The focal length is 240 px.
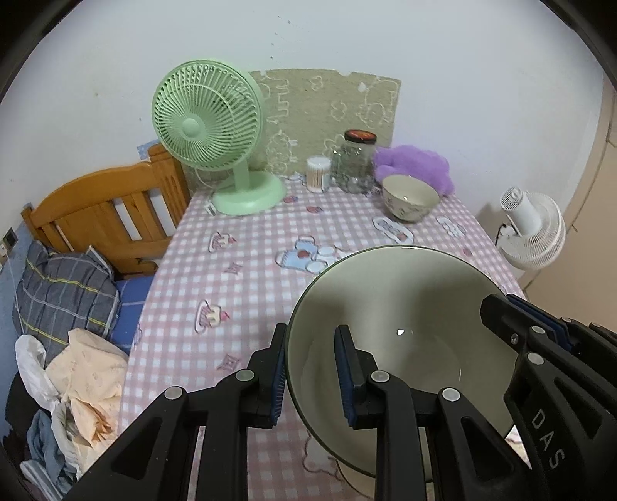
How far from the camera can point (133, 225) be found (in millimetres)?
628

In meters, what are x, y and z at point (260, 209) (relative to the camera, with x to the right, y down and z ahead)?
(-0.104, -0.124, 0.469)

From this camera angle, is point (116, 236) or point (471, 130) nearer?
point (471, 130)

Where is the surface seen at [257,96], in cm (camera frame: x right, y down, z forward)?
(-7.7, -24.8, 26.8)

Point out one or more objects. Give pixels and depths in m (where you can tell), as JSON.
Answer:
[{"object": "green desk fan", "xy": [208, 126], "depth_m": 0.284}, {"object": "smaller patterned bowl", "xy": [410, 202]}, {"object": "glass jar", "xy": [354, 161]}, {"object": "purple plush", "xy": [416, 161], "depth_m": 0.489}, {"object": "cotton-swab tub", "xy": [317, 174], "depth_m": 0.486}]

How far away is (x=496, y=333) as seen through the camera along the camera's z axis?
92 millimetres

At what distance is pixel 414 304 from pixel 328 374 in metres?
0.069

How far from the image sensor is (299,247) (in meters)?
0.405

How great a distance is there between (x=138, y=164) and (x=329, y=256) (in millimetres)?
570

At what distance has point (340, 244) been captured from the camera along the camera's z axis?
41.2 centimetres

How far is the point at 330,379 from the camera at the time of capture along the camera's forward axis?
12.2cm

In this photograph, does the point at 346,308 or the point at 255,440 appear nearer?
the point at 346,308

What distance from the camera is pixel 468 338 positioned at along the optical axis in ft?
0.396

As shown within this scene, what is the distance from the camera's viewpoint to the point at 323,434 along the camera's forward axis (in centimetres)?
7.9

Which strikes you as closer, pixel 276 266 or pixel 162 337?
pixel 162 337

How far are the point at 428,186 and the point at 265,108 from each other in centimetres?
36.1

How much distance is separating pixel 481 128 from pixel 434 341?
2.294 ft

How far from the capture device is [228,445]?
0.045 m
